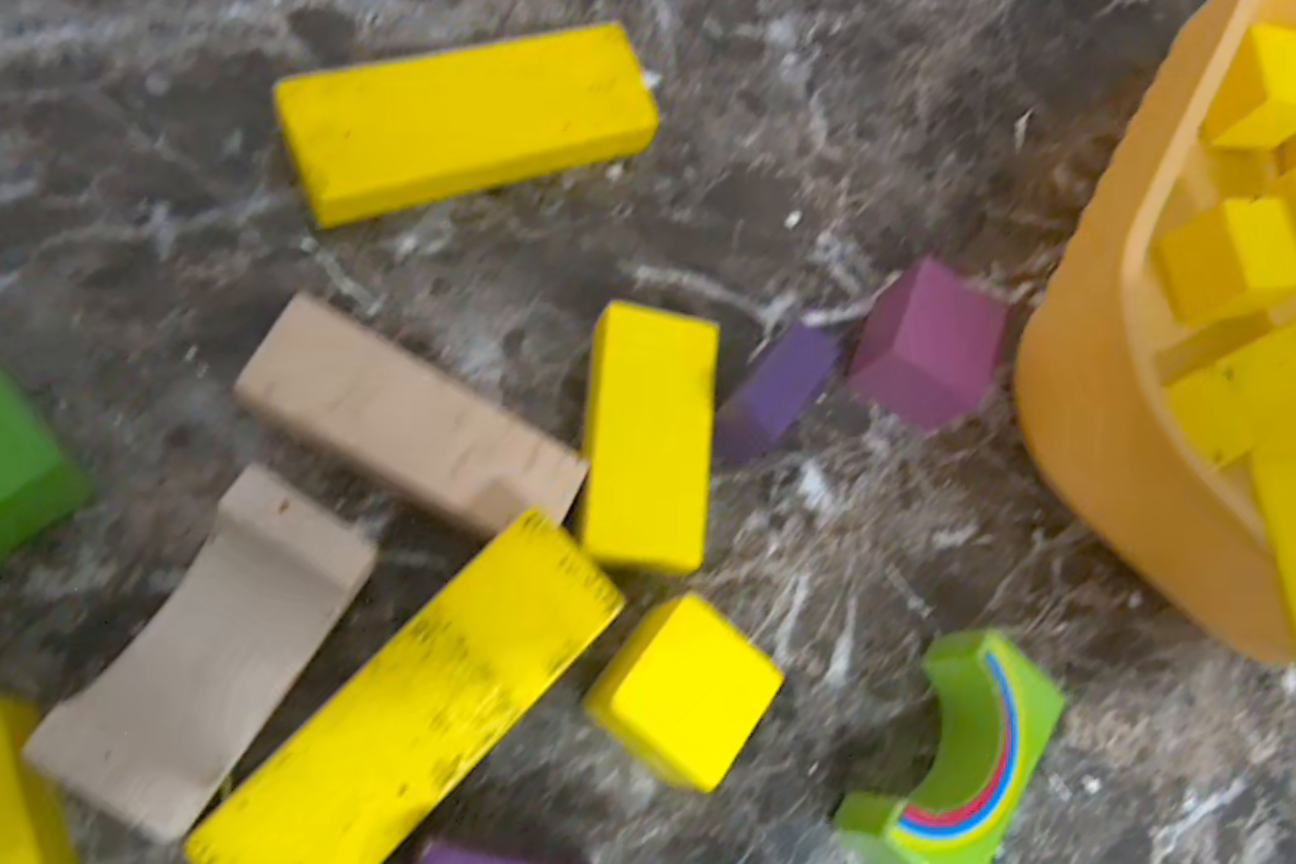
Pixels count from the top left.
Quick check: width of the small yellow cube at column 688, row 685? Approximately 3.4cm.
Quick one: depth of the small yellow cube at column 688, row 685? Approximately 21.4cm.
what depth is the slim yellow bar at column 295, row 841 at Approximately 18.8cm.
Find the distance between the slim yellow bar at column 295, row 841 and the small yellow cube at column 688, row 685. Approximately 8.2cm.
